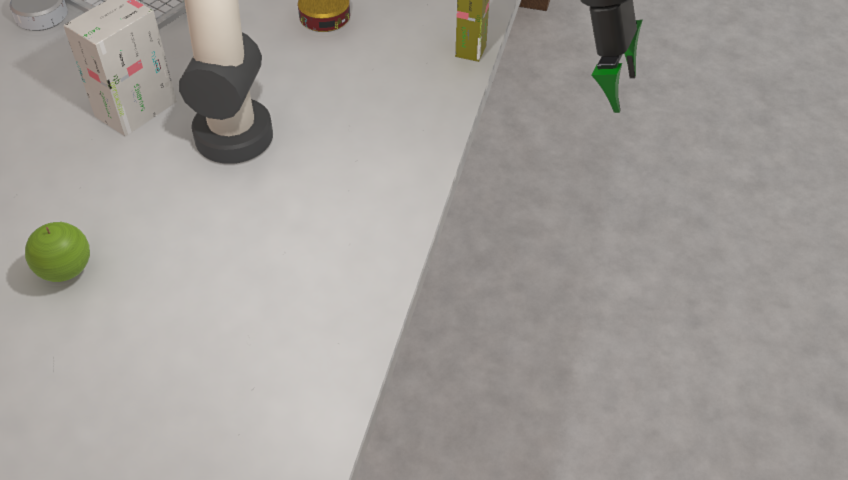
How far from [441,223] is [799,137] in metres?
1.658

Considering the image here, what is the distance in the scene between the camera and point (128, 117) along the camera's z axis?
1350 mm

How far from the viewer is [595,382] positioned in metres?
2.041

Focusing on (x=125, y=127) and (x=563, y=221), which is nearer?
(x=125, y=127)

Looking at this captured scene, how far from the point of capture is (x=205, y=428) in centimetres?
105.0

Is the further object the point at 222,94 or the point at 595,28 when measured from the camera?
the point at 222,94

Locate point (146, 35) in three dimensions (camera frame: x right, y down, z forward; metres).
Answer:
(-0.388, -0.286, 1.302)

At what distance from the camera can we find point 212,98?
124.6 cm

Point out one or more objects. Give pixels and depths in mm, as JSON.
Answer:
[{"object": "box", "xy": [121, 63], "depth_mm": 1291}]

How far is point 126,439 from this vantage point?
1040mm

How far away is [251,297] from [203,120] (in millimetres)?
310

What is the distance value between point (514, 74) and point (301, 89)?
1.398 m

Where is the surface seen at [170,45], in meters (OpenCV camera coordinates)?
(-0.410, -0.314, 1.507)

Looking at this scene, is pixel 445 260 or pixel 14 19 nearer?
pixel 14 19

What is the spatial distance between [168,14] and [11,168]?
0.384m

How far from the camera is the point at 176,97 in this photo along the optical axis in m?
1.423

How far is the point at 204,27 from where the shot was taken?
1.175m

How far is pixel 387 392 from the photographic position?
2022 mm
